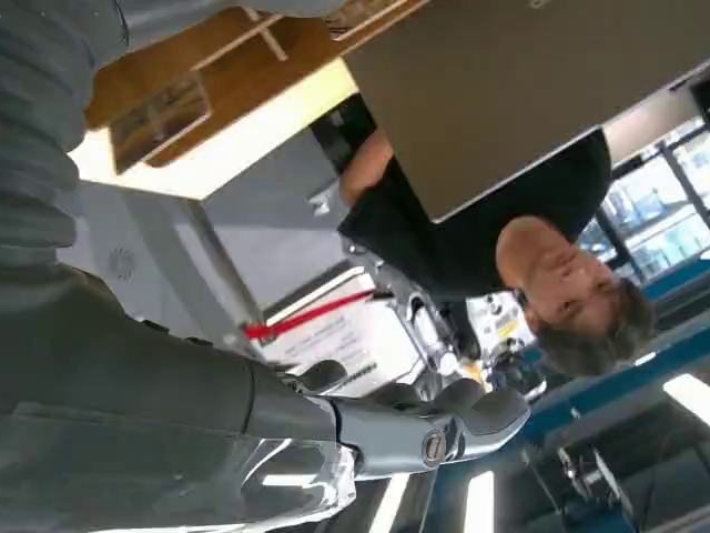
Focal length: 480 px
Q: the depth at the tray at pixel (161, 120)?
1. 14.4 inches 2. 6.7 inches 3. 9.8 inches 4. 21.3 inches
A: 3. 9.8 inches
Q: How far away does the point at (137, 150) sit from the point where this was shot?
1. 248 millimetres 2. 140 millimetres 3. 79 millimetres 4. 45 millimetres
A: 1. 248 millimetres
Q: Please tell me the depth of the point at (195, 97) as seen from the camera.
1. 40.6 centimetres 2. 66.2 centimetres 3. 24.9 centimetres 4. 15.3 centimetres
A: 3. 24.9 centimetres
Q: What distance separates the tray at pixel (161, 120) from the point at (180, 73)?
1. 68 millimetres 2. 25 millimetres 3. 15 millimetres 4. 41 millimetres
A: 2. 25 millimetres
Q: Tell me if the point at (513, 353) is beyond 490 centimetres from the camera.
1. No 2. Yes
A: 1. No
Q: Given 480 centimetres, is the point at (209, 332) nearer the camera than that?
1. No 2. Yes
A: 2. Yes
